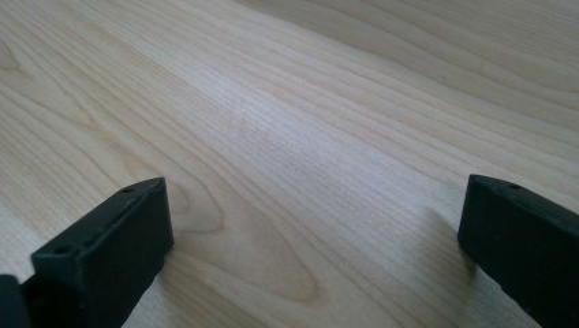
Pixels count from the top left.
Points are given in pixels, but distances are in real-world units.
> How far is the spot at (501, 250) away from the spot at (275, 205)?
Approximately 6.4 centimeters
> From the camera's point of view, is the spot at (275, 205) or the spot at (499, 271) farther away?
The spot at (275, 205)
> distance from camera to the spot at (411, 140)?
Approximately 11.3 centimeters
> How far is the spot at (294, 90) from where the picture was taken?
Approximately 12.4 centimeters
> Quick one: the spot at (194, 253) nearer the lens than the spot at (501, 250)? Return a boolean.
False
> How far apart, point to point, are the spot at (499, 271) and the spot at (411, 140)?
Approximately 5.5 centimeters
